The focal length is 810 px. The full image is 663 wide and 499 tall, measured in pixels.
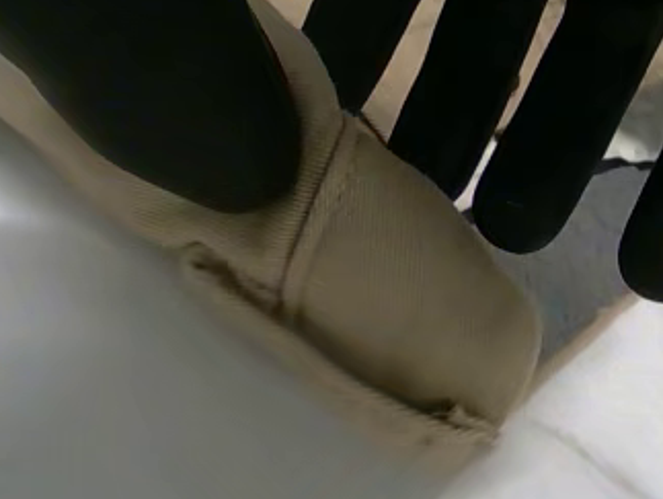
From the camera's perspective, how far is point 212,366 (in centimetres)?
14.8

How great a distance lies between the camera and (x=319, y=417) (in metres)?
0.153

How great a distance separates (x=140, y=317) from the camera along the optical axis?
0.147 m

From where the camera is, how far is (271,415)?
148 mm

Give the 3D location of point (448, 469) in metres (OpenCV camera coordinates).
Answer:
(0.024, 0.045, 0.162)

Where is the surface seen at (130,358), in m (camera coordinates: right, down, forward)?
(-0.034, 0.019, 0.141)

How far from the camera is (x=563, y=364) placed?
202mm

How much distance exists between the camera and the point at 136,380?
14.0 centimetres

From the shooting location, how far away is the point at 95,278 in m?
0.147

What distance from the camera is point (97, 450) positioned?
0.130 meters

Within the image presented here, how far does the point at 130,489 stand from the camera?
12.9 cm
